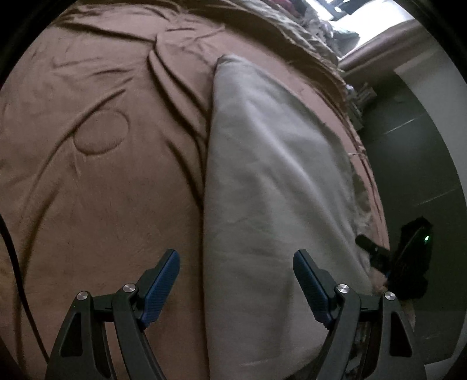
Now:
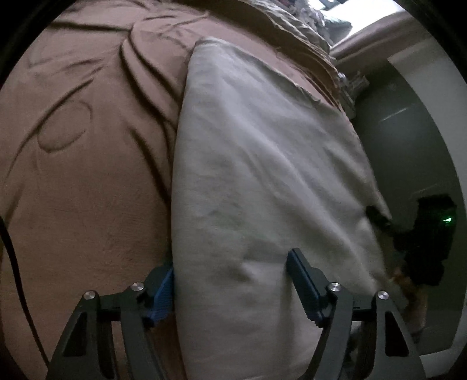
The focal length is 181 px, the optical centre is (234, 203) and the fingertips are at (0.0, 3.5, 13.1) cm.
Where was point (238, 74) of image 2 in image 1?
[259, 94]
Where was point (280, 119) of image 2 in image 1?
[294, 139]
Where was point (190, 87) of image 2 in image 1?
[218, 107]
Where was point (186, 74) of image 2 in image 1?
[211, 91]
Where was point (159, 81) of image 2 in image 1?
[187, 95]
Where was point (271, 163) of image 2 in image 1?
[291, 176]
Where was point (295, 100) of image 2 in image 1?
[307, 120]
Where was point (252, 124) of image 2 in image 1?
[273, 141]
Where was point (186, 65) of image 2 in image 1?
[211, 82]
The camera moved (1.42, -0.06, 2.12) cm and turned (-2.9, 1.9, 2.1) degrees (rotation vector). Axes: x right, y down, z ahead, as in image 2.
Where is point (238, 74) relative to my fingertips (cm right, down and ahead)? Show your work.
Match in image 1: (259, 94)
Lens distortion: too large to triangulate
Depth by eye ≈ 16.8 cm
Right of the camera ≈ 0.5 cm
Down from the camera ≈ -14.7 cm
Offset = (right, down, depth) - fingertips = (0.5, -14.7, 16.8) - (0.0, 3.5, 13.1) = (0.5, -18.2, 3.7) cm
Is that point where the fingertips would close? no
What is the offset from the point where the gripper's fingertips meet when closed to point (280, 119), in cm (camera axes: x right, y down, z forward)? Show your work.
Match in image 1: (294, 139)
Lens distortion: too large to triangulate
Depth by eye ≈ 17.4 cm
Right of the camera ≈ 4.9 cm
Down from the camera ≈ -8.9 cm
Offset = (right, down, depth) - fingertips = (4.9, -8.9, 17.4) - (0.0, 3.5, 13.1) = (4.9, -12.4, 4.3) cm
Is that point where the fingertips would close? no
